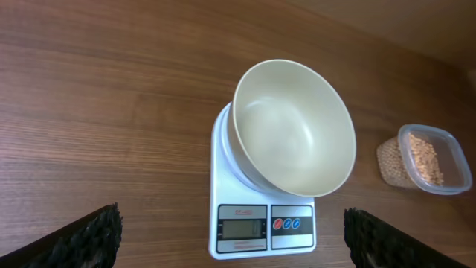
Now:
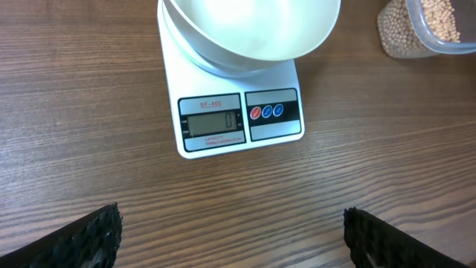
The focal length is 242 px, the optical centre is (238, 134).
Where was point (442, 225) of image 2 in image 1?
out of view
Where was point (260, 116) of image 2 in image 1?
[281, 227]
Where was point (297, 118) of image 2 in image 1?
[311, 233]
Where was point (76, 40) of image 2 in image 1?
[147, 142]
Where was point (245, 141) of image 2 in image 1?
[266, 249]
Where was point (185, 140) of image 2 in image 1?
[218, 242]
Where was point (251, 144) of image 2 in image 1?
[271, 251]
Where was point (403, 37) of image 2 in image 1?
[398, 172]
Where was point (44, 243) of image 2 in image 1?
on the gripper
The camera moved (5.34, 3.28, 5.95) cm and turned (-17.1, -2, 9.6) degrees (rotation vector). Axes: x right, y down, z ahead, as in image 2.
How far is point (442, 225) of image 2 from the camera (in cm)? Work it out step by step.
Match in image 1: out of view, so can't triangulate
Depth by eye ≈ 36.7 cm
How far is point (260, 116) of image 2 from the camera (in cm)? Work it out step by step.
Match in image 1: (281, 227)
Lens distortion: small
Without the rotation = (281, 227) rotated by (17.1, 2, -9.6) degrees = (295, 143)
Parallax in x = 295 − 260 = 35 px
Pixels from centre = 295 − 238 = 57 px
Depth = (focal length × move right − pixels from centre × move ahead) / parallax = (242 × 5.34 − 57 × 5.95) / 35 = (1292.28 − 339.15) / 35 = 953.13 / 35 = 27.2 cm
